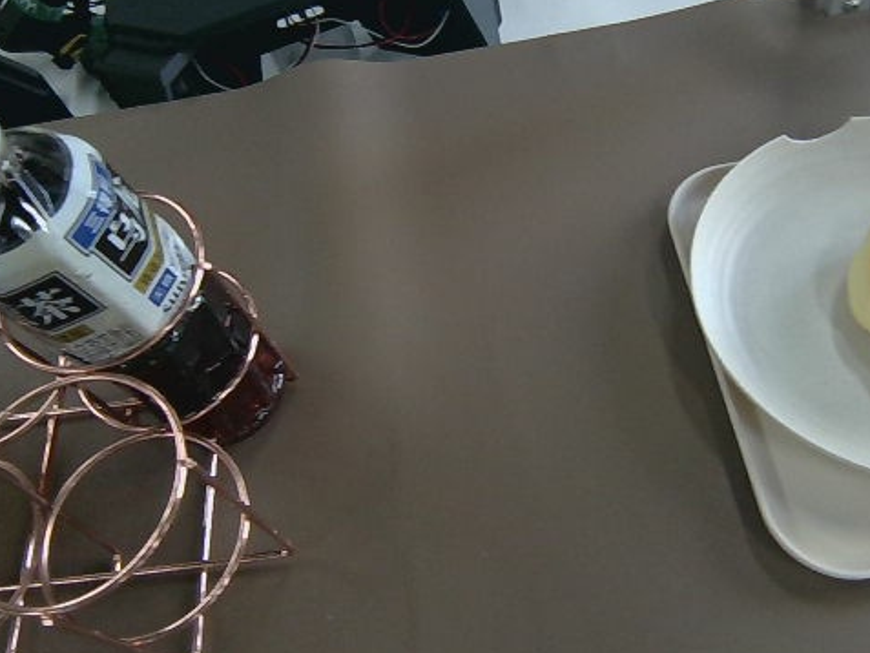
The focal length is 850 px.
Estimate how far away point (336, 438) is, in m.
0.42
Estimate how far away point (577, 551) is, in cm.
37.5
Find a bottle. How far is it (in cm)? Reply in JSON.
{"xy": [39, 228], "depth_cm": 26.7}
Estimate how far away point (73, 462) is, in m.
0.43
